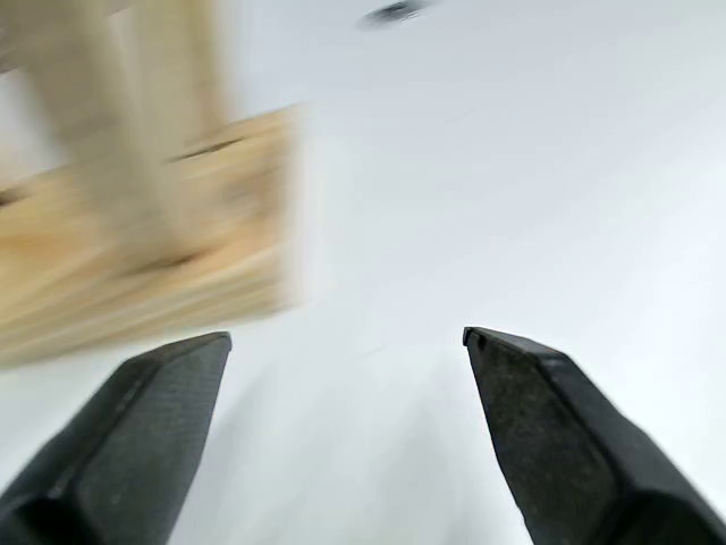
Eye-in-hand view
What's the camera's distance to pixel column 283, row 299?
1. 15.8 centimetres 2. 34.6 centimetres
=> 1
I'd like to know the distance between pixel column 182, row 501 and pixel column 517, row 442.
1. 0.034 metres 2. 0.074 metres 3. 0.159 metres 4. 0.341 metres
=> 2
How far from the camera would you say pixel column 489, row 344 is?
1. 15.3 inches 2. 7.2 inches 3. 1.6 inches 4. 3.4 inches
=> 4
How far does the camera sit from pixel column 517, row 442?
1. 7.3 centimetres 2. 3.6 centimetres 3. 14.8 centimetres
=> 1
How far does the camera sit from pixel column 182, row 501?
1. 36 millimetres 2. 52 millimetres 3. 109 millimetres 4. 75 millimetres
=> 4
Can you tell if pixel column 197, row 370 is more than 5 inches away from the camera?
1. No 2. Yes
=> 1
